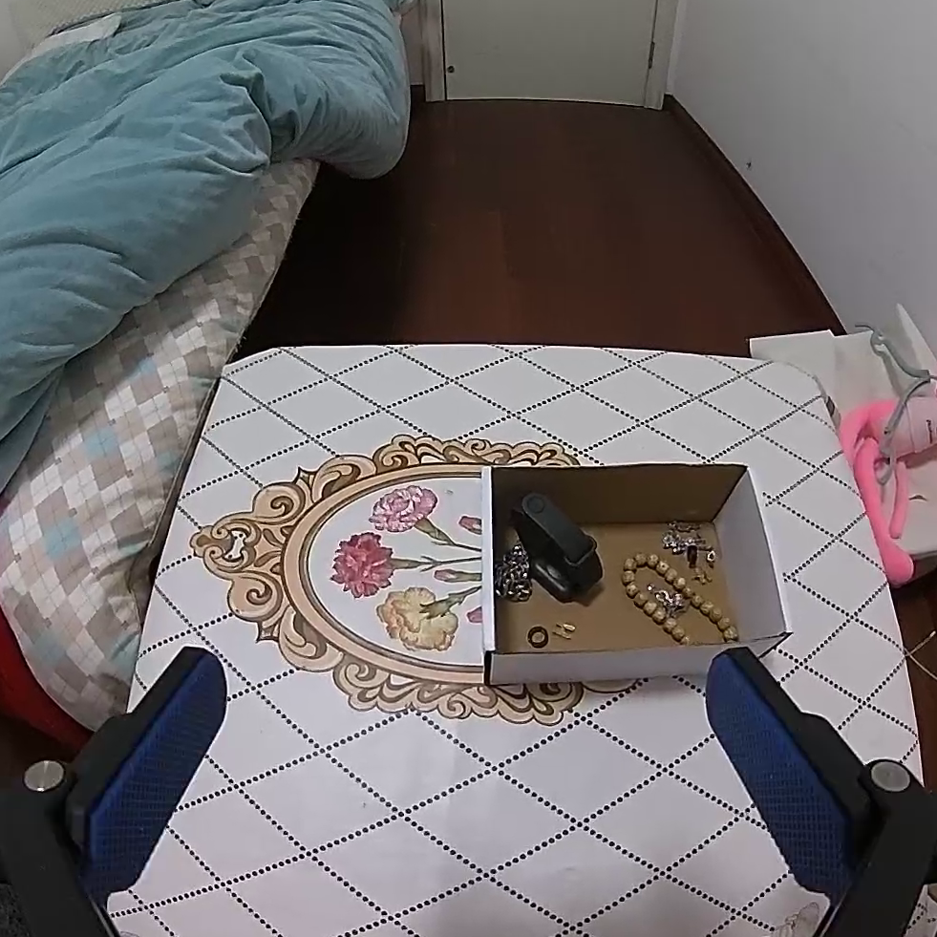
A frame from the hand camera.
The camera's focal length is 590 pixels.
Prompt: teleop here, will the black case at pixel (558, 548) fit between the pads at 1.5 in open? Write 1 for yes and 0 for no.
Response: 0

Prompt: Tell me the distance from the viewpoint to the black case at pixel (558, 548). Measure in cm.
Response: Around 36.0 cm.

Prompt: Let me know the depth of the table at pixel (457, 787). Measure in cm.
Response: Looks like 32.3 cm.

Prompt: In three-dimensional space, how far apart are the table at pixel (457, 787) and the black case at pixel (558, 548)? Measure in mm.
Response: About 162 mm, straight-line.

